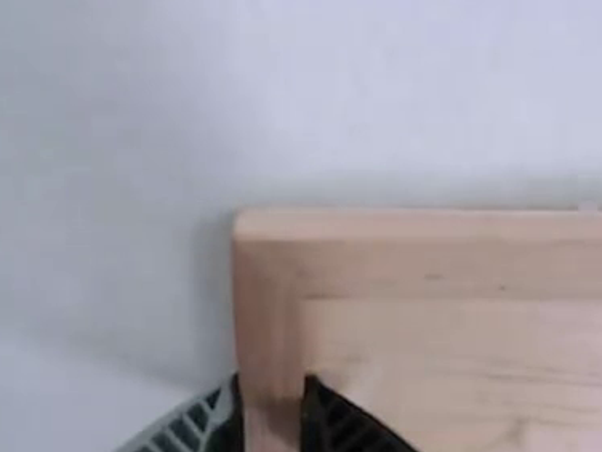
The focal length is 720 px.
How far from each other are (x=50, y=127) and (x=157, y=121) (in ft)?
0.05

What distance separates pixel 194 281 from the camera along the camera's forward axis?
125 millimetres

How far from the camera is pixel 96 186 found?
0.12 metres

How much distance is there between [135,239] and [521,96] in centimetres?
6.5

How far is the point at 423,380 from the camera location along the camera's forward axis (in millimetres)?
139

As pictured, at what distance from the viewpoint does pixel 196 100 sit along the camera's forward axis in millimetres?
108

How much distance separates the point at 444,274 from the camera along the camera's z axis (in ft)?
0.39

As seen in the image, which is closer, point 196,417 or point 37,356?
point 196,417

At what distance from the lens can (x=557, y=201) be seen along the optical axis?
0.12 metres

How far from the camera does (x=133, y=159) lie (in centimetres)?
11.3

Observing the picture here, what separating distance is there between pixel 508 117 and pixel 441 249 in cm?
2.2

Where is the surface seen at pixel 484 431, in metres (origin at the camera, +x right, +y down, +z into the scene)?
(0.038, 0.042, 0.147)

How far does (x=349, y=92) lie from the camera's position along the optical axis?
0.356ft

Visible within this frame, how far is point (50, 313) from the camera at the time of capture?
0.13m

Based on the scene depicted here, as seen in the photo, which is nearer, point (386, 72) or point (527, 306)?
point (386, 72)

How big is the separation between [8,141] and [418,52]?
2.45 inches

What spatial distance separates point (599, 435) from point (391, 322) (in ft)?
0.18

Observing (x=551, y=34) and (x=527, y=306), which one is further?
(x=527, y=306)

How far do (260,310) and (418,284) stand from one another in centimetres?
2.7

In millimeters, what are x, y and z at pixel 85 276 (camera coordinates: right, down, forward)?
(-37, 9, 124)

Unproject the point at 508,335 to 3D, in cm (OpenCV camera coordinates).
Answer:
(3.8, 2.0, 13.3)
